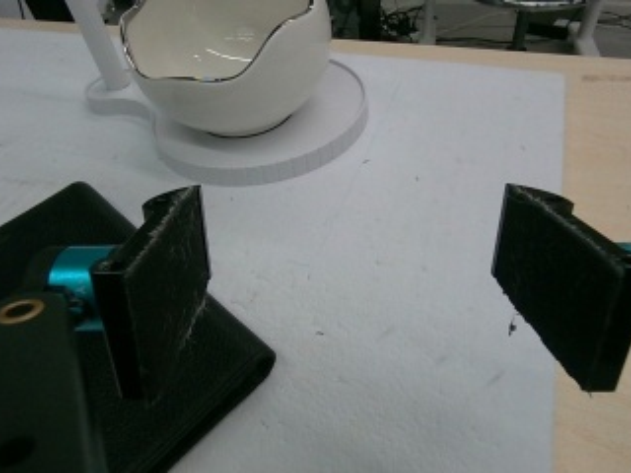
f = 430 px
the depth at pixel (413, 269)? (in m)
0.226
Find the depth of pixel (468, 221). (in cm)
24.5
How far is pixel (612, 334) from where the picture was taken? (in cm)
7.4
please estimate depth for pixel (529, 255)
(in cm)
9.6
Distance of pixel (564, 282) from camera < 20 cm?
Yes
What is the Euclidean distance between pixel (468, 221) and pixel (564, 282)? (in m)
0.167
